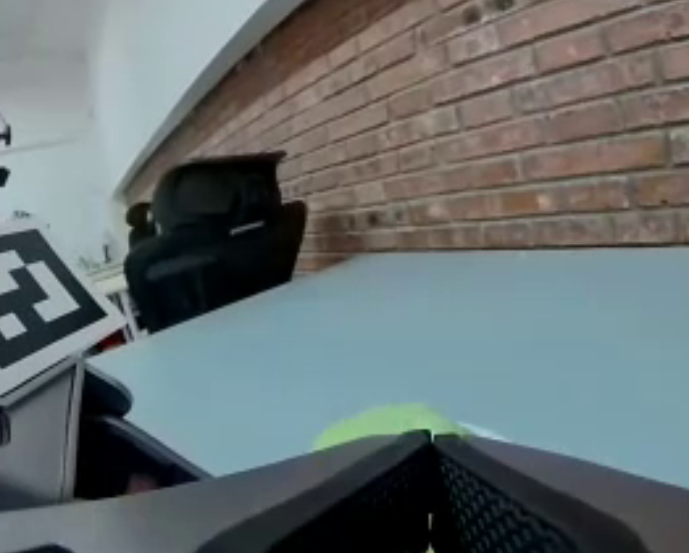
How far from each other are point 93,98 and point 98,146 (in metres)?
0.463

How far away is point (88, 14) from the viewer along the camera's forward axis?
306.3cm

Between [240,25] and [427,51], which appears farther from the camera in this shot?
[240,25]

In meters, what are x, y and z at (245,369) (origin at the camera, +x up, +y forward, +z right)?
(-0.108, 0.467, -0.116)

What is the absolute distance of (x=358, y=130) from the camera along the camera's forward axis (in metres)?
0.894

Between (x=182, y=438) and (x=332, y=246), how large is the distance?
81.3 cm

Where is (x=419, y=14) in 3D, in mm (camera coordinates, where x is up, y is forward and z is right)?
(502, 654, 126)

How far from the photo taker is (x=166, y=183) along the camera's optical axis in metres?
0.782

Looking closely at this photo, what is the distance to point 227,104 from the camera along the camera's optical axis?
4.699 ft

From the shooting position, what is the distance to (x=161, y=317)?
836 mm

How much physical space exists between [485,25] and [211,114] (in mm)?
1311

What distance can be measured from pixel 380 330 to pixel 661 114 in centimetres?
47.7

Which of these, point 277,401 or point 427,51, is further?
point 427,51

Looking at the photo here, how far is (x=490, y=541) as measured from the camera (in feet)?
0.261

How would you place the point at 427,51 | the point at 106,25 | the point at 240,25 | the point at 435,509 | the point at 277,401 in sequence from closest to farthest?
the point at 435,509 < the point at 277,401 < the point at 427,51 < the point at 240,25 < the point at 106,25

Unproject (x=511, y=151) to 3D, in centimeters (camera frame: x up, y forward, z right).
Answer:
(21.0, 60.2, 27.7)

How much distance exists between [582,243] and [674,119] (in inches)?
9.32

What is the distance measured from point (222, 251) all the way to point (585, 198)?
722 millimetres

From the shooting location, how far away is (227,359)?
51.8 cm

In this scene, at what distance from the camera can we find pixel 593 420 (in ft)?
0.728

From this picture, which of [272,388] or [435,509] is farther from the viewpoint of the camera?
[272,388]

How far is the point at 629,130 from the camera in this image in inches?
17.17

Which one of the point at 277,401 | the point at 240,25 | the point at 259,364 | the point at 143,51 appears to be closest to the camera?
the point at 277,401
